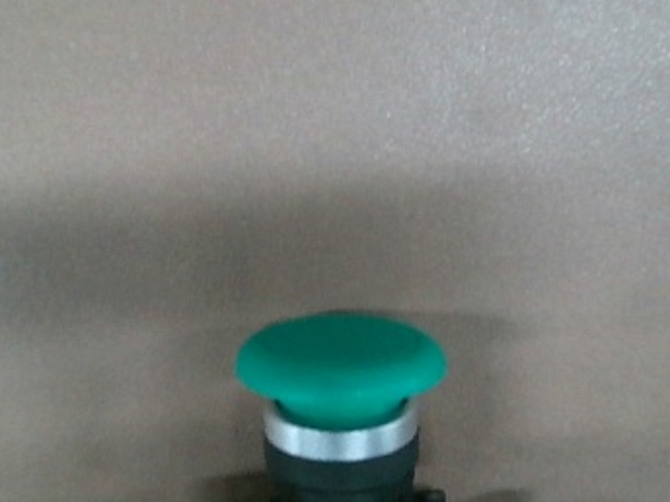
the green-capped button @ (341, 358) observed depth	5.2 inches
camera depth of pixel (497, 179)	5.8 inches
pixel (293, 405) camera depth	5.1 inches
